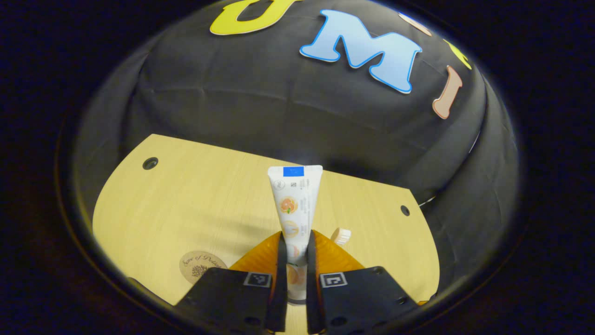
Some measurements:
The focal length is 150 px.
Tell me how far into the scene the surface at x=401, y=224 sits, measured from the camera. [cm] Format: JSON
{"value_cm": 32.3}

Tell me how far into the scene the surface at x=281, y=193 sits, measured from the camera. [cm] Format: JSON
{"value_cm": 8.7}

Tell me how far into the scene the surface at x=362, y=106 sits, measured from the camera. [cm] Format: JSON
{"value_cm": 36.9}

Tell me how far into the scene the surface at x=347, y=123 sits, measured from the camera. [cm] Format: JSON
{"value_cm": 42.8}

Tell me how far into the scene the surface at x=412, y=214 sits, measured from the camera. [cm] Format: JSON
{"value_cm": 35.7}

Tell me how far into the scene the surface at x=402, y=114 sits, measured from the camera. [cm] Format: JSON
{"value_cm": 34.1}

